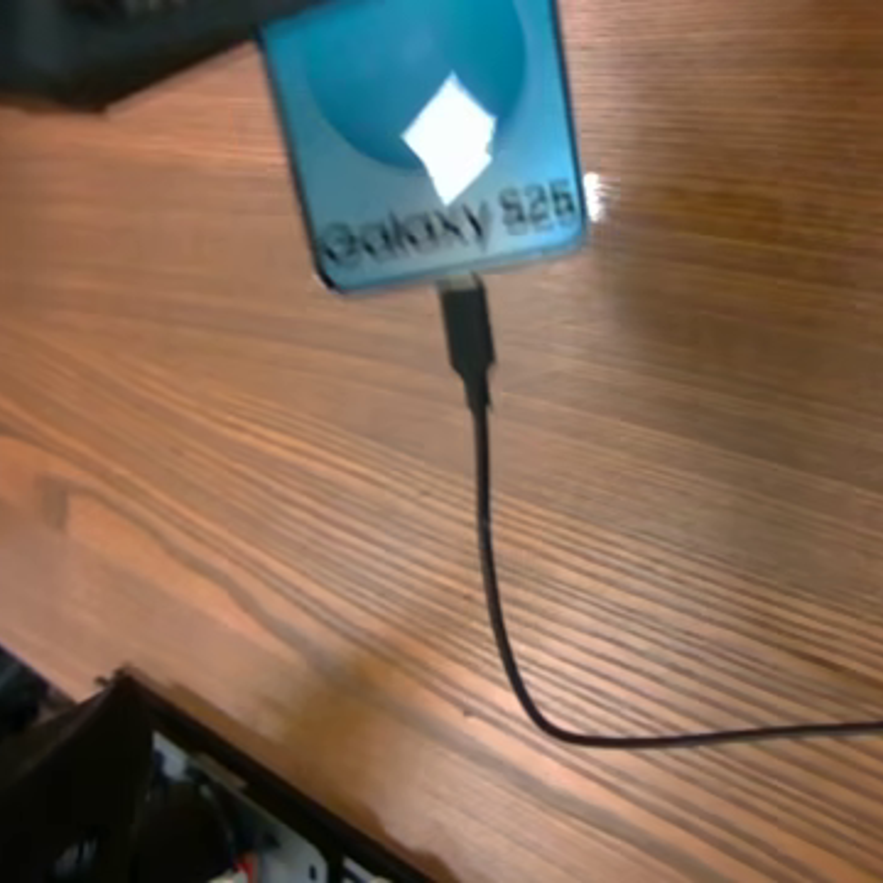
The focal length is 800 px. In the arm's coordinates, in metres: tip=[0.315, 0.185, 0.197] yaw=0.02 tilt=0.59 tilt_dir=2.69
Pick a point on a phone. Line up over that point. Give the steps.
Phone: pixel (420, 84)
Going straight down, the gripper lands at: (853, 454)
Gap right in the picture ~ -0.075 m
Gap up in the picture ~ 0.100 m
Picture right, in the arm's axes = (cos(yaw), sin(yaw)) = (cos(0.02), sin(0.02)) = (1.000, 0.020)
Picture up, in the arm's axes = (-sin(yaw), cos(yaw)) = (-0.020, 1.000)
Move = gap right * picture right + gap up * picture up = -0.075 * (1.000, 0.020) + 0.100 * (-0.020, 1.000) = (-0.077, 0.099) m
Target = tip + move = (0.315, 0.185) + (-0.077, 0.099) = (0.238, 0.284) m
Length of the move = sqrt((-0.077)**2 + 0.099**2) = 0.125 m
Lined up before the move (within 0.02 m)? 0.125 >= 0.02, so no
